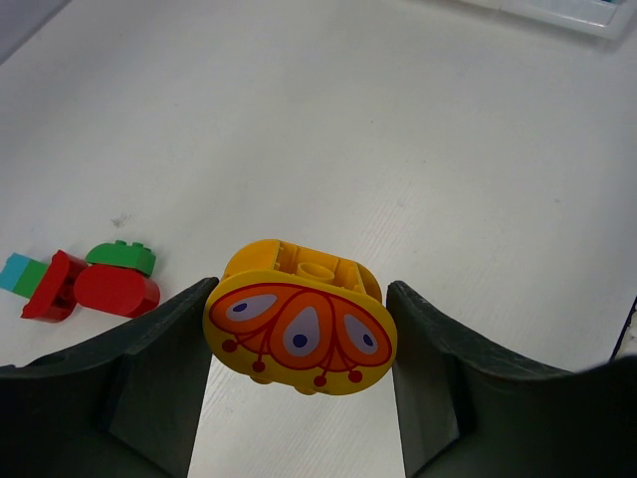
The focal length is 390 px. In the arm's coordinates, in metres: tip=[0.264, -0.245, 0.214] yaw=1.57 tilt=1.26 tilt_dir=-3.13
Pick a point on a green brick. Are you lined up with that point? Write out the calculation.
Green brick: pixel (34, 273)
Going straight down, the gripper lands at: (300, 289)
Gap right in the picture ≈ -0.243 m
Gap up in the picture ≈ 0.060 m
Picture right, in the arm's axes = (cos(yaw), sin(yaw)) = (cos(1.57), sin(1.57)) = (0.001, 1.000)
Picture up, in the arm's axes = (-sin(yaw), cos(yaw)) = (-1.000, 0.001)
Move = gap right × picture right + gap up × picture up = -0.243 × (0.001, 1.000) + 0.060 × (-1.000, 0.001) = (-0.060, -0.243) m
Goal = tip + move = (0.264, -0.245) + (-0.060, -0.243) = (0.204, -0.488) m
Length of the move = √((-0.060)² + (-0.243)²) = 0.250 m
Lined up (within 0.02 m)? 0.250 ≥ 0.02, so no
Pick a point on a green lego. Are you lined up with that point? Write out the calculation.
Green lego: pixel (133, 256)
Going straight down, the gripper lands at: (300, 289)
Gap right in the picture ≈ -0.156 m
Gap up in the picture ≈ 0.075 m
Picture right, in the arm's axes = (cos(yaw), sin(yaw)) = (cos(1.57), sin(1.57)) = (0.001, 1.000)
Picture up, in the arm's axes = (-sin(yaw), cos(yaw)) = (-1.000, 0.001)
Move = gap right × picture right + gap up × picture up = -0.156 × (0.001, 1.000) + 0.075 × (-1.000, 0.001) = (-0.075, -0.156) m
Goal = tip + move = (0.264, -0.245) + (-0.075, -0.156) = (0.189, -0.401) m
Length of the move = √((-0.075)² + (-0.156)²) = 0.173 m
Lined up (within 0.02 m)? 0.173 ≥ 0.02, so no
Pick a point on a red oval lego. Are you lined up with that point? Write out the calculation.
Red oval lego: pixel (117, 291)
Going straight down, the gripper lands at: (300, 289)
Gap right in the picture ≈ -0.165 m
Gap up in the picture ≈ 0.044 m
Picture right, in the arm's axes = (cos(yaw), sin(yaw)) = (cos(1.57), sin(1.57)) = (0.001, 1.000)
Picture up, in the arm's axes = (-sin(yaw), cos(yaw)) = (-1.000, 0.001)
Move = gap right × picture right + gap up × picture up = -0.165 × (0.001, 1.000) + 0.044 × (-1.000, 0.001) = (-0.044, -0.165) m
Goal = tip + move = (0.264, -0.245) + (-0.044, -0.165) = (0.220, -0.410) m
Length of the move = √((-0.044)² + (-0.165)²) = 0.171 m
Lined up (within 0.02 m)? 0.171 ≥ 0.02, so no
